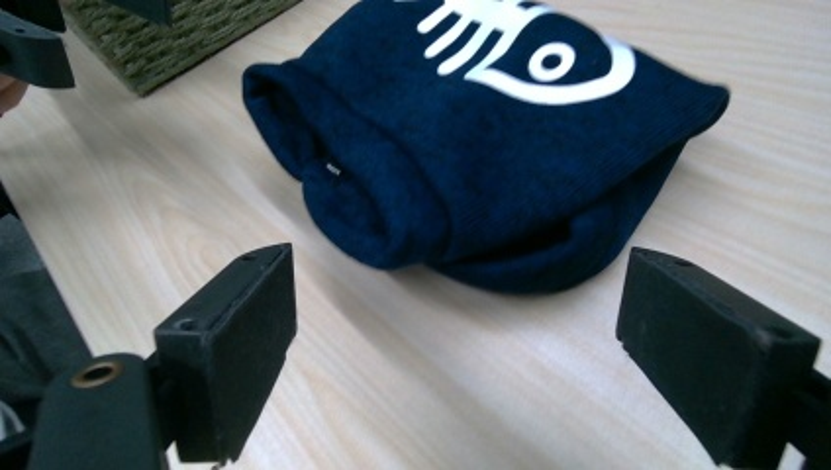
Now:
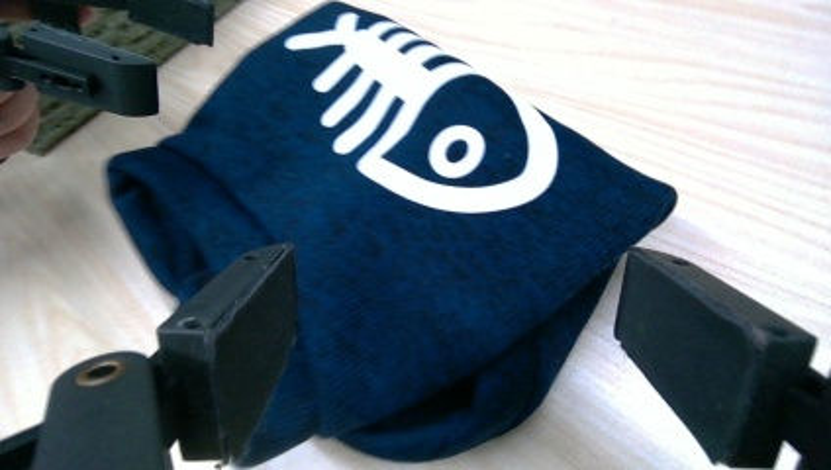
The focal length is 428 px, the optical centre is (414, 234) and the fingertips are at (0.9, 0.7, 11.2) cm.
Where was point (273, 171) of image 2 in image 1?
[381, 89]
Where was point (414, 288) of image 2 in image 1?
[520, 153]
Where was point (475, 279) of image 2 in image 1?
[572, 145]
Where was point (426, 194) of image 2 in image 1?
[527, 91]
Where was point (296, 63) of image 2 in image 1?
[403, 10]
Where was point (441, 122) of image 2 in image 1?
[538, 41]
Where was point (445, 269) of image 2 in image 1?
[546, 140]
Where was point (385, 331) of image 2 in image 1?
[499, 180]
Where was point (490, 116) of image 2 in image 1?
[579, 35]
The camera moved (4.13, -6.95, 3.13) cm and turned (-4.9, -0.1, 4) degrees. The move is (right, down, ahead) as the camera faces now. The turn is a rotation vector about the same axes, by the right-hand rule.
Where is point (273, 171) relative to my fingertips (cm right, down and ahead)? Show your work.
Same point in image 1: (381, 89)
Lens distortion: small
Corrected for the turn = (381, 89) rotated by (4.9, 0.1, -4) degrees = (369, 50)
Disparity in y = 50 − 171 = -121 px
Pixels from centre = 50 − 234 = -184 px
Depth = (focal length × move down − pixels from centre × move ahead) ÷ disparity = (428 × (-6.95) − (-184) × 3.13) ÷ (-121) = (-2974.6 − (-575.92)) ÷ (-121) = -2398.68 ÷ (-121) = 19.8 cm
Right of the camera = (x − centre x) × depth ÷ focal length = (273 − 414) × 19.8 ÷ 428 = -6.5 cm
Down from the camera = (y − centre y) × depth ÷ focal length = (171 − 234) × 19.8 ÷ 428 = -2.9 cm
From the fingertips = (right, down, depth) − fingertips = (-6.5, -2.9, 19.8) − (0.9, 0.7, 11.2) = (-7.4, -3.6, 8.6) cm
Would closing now pinch that exact spot? no
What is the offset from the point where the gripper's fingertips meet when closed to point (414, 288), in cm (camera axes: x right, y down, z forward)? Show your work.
Same point in image 1: (520, 153)
Lens distortion: small
Corrected for the turn = (520, 153) rotated by (4.9, 0.1, -4) degrees = (516, 107)
Disparity in y = 107 − 288 = -181 px
Pixels from centre = 107 − 234 = -127 px
Depth = (focal length × move down − pixels from centre × move ahead) ÷ disparity = (428 × (-6.95) − (-127) × 3.13) ÷ (-181) = (-2974.6 − (-397.51)) ÷ (-181) = -2577.09 ÷ (-181) = 14.2 cm
Right of the camera = (x − centre x) × depth ÷ focal length = (414 − 414) × 14.2 ÷ 428 = 0.0 cm
Down from the camera = (y − centre y) × depth ÷ focal length = (288 − 234) × 14.2 ÷ 428 = 1.8 cm
From the fingertips = (right, down, depth) − fingertips = (0.0, 1.8, 14.2) − (0.9, 0.7, 11.2) = (-0.9, 1.1, 3.0) cm
Would closing now pinch that exact spot? no
